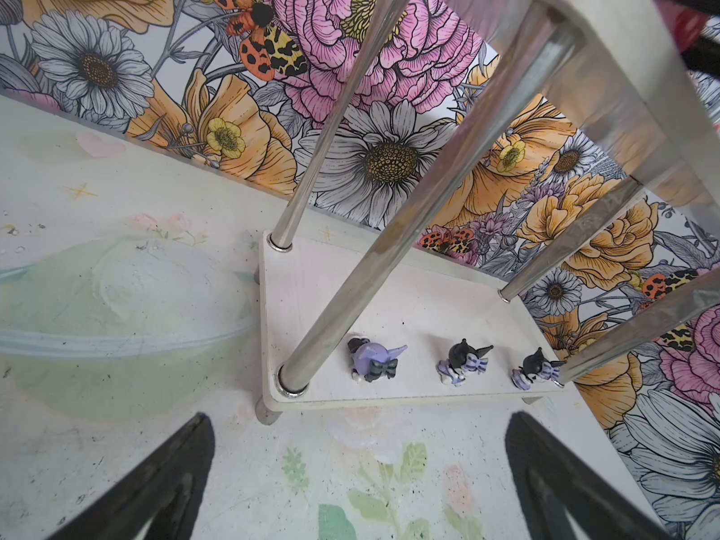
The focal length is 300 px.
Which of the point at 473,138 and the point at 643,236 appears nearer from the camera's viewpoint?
the point at 473,138

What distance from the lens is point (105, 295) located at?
29.2 cm

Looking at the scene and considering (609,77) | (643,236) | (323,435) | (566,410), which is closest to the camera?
(609,77)

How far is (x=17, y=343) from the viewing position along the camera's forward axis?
0.782 ft

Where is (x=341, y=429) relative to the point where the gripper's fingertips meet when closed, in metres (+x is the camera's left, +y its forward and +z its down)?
(0.020, 0.234, 0.112)

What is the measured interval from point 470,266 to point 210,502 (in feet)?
2.483

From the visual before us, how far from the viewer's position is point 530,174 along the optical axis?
0.655m

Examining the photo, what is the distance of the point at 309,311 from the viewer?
0.321 m

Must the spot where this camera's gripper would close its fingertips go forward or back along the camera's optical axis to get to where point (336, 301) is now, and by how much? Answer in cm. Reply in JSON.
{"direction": "forward", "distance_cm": 10.5}

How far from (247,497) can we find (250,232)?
12.02 inches

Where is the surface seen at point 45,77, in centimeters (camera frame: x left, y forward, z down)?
(42.1, 40.0, -24.1)

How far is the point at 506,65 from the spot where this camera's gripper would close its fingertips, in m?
0.136

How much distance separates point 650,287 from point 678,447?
29.5cm

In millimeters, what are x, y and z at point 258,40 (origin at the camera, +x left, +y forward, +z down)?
(140, 409, -296)

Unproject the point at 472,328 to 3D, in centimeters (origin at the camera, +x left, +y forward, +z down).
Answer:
(-17.4, 47.0, 8.4)

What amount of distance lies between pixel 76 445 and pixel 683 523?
0.916m

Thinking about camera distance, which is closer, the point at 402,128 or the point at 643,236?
the point at 402,128

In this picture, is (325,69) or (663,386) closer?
(325,69)

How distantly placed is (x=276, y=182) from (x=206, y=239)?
20.6 cm

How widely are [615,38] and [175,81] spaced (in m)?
0.512

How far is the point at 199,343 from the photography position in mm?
309

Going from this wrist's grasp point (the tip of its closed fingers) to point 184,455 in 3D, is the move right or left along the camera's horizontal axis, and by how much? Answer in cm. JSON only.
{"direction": "left", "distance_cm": 4.6}

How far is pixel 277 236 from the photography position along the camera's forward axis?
0.351m

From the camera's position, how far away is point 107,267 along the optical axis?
30.9cm

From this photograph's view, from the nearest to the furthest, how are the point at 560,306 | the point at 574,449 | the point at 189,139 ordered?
the point at 189,139 → the point at 574,449 → the point at 560,306

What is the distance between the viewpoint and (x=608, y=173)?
0.693 m

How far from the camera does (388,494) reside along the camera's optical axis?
314mm
